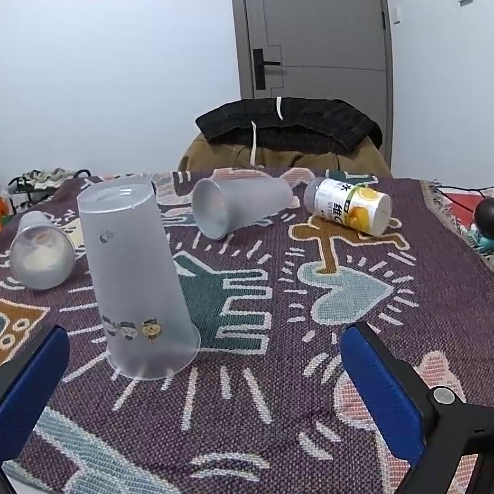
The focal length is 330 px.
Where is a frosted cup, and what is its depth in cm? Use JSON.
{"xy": [150, 332], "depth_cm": 23.6}
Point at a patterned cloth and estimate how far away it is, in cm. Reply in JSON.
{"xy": [262, 442], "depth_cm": 18.8}
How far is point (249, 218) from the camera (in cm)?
46.7
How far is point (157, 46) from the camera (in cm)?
165.0
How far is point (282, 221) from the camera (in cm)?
49.8
